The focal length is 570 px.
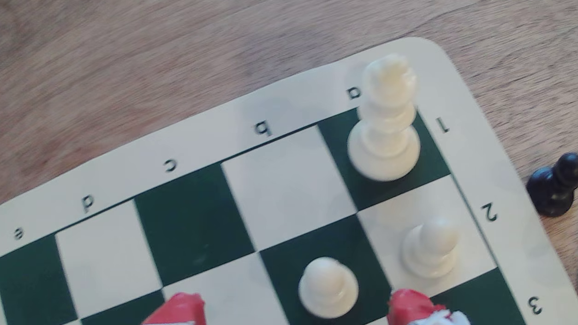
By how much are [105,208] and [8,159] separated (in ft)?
0.201

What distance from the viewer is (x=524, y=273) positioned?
18.2 cm

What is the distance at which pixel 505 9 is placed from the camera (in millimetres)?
223

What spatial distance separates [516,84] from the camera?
0.209 meters

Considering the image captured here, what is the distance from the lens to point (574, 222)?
18.7cm

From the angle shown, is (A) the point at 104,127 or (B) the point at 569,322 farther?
(A) the point at 104,127

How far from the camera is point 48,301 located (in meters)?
0.197

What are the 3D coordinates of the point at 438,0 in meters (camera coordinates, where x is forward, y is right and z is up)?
(0.227, 0.062, 0.070)

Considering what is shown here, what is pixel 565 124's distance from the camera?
0.660 feet

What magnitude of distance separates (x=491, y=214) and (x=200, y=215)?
104mm

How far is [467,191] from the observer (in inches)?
7.68

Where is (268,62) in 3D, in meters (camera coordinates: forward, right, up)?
(0.224, -0.009, 0.040)

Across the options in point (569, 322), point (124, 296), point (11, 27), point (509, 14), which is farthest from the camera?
point (11, 27)

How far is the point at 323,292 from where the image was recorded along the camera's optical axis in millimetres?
178

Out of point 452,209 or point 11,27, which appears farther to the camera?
point 11,27

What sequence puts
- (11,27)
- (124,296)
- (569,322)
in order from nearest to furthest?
(569,322) → (124,296) → (11,27)

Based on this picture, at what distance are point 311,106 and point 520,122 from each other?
3.15 inches

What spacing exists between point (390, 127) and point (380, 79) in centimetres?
2.0

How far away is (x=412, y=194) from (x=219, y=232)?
6.9 cm

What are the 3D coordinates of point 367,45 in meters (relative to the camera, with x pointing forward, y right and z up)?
(0.222, 0.031, 0.047)

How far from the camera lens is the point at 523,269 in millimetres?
182

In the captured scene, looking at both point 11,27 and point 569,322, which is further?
point 11,27

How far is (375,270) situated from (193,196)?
71 mm
